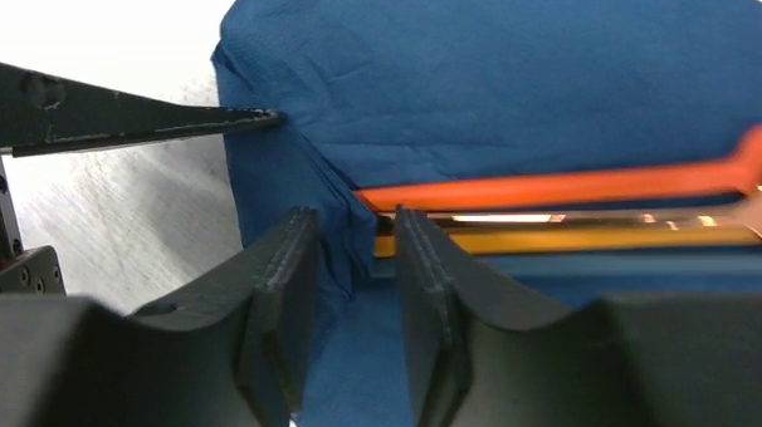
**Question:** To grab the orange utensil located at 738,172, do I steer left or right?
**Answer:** right

